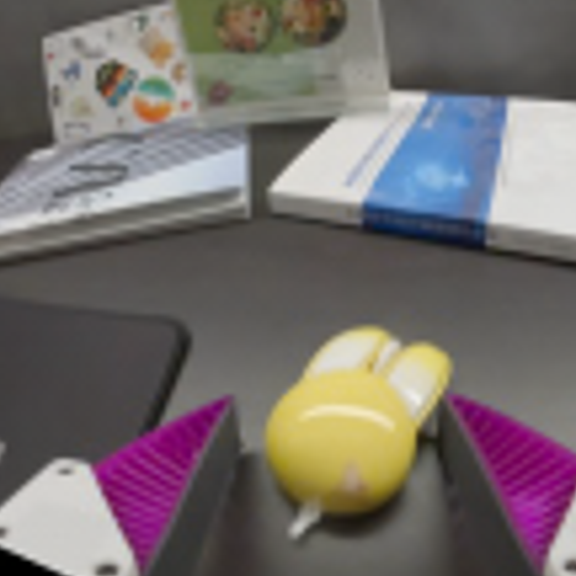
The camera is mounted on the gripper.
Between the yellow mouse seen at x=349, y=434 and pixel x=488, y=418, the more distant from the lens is the yellow mouse seen at x=349, y=434.
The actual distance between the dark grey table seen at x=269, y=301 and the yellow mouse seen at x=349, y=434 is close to 12.9 centimeters.
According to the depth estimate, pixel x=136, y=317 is 27.9 centimeters from the camera.
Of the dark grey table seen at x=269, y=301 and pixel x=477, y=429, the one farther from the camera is the dark grey table seen at x=269, y=301.
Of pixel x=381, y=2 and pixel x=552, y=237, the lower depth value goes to pixel x=552, y=237.
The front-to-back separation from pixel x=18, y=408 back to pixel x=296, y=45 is 17.7 centimeters.
